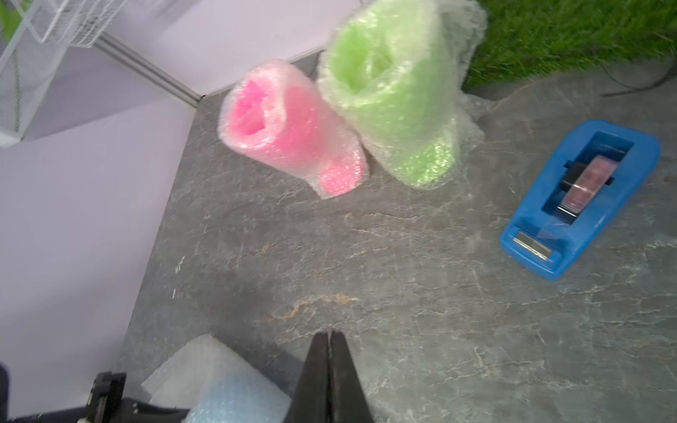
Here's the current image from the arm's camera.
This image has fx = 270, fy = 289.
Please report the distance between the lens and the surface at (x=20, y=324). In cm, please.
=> ~51.7 cm
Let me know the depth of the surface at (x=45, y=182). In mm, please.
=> ~537 mm
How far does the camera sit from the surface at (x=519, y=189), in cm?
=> ~27.4 cm
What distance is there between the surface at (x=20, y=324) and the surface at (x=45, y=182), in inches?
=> ~10.6 in
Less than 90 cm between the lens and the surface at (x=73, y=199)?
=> yes
